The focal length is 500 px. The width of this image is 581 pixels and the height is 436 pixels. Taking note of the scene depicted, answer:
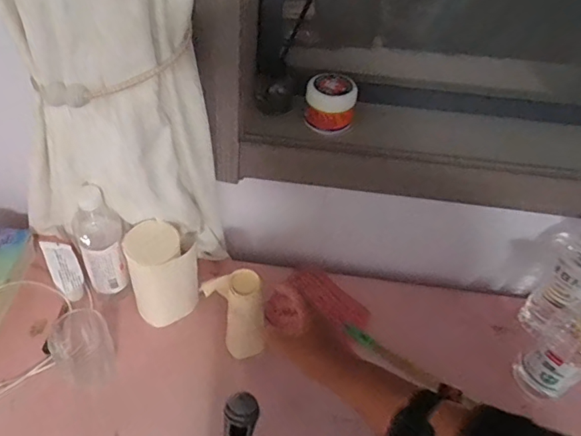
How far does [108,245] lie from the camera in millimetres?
671

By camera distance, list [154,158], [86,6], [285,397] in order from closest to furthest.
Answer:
[86,6]
[154,158]
[285,397]

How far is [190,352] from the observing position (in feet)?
2.343

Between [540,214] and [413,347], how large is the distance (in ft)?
0.850

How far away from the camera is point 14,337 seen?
71.8 centimetres

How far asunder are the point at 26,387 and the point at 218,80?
0.478 metres

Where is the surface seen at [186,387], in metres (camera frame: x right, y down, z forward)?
(-0.145, 0.229, 0.690)

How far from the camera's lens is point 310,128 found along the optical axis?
0.697m

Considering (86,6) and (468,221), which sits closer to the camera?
(86,6)

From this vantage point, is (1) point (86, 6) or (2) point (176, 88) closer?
(1) point (86, 6)

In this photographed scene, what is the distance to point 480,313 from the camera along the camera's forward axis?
84.1 cm

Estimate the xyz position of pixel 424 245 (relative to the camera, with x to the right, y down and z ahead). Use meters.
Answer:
(0.211, 0.042, 0.822)

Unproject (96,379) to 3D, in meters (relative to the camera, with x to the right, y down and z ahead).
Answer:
(-0.263, 0.217, 0.671)

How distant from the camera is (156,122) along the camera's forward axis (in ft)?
1.868

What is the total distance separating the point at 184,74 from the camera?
1.794 feet

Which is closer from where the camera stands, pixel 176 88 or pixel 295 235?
pixel 176 88

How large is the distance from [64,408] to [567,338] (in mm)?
696

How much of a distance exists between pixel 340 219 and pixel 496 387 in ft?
1.041

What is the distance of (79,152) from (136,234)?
5.46 inches

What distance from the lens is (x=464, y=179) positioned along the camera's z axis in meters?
0.695

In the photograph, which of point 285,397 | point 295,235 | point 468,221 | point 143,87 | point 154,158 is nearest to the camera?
point 143,87

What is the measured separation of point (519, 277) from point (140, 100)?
0.673 m

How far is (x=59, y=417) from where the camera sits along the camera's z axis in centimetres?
64.1
